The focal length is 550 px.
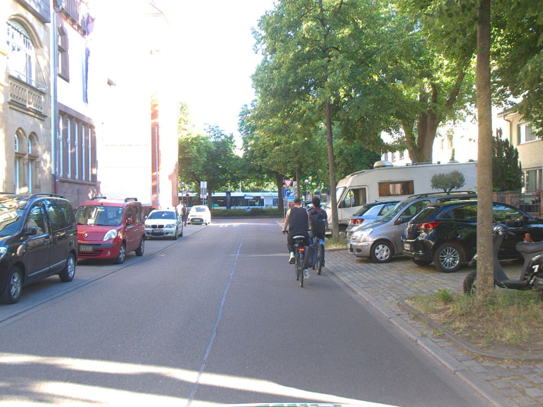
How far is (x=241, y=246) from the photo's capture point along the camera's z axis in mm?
22436

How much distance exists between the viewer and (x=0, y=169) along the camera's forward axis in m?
15.9

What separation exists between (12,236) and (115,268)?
18.9 feet

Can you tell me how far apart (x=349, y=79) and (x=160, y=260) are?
8.27 meters

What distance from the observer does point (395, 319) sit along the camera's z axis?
25.2 feet

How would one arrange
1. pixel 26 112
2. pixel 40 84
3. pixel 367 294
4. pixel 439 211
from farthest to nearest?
pixel 40 84 → pixel 26 112 → pixel 439 211 → pixel 367 294

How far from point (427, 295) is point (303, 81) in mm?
13074

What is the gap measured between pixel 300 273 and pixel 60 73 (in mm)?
15588

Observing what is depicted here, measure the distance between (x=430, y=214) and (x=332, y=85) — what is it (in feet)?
19.7

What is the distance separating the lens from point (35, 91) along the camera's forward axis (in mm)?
18973

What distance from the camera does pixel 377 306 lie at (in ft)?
28.7

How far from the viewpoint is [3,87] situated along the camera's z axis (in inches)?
566

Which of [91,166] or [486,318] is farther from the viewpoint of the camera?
[91,166]

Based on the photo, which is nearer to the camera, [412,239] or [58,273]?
[58,273]

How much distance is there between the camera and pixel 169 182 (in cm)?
4861

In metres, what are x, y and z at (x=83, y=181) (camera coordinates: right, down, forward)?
(-8.38, -0.92, 24.42)

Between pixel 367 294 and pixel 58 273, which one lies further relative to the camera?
pixel 58 273

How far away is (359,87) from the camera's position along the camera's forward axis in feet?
60.4

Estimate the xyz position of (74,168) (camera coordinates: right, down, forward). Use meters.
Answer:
(-8.41, -1.42, 23.32)

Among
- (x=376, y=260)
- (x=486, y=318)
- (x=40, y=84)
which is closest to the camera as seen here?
(x=486, y=318)

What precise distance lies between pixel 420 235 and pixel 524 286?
450 cm

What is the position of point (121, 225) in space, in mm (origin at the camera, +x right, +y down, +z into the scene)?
(-4729, 642, 17255)

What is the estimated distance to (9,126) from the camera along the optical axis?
16998 millimetres
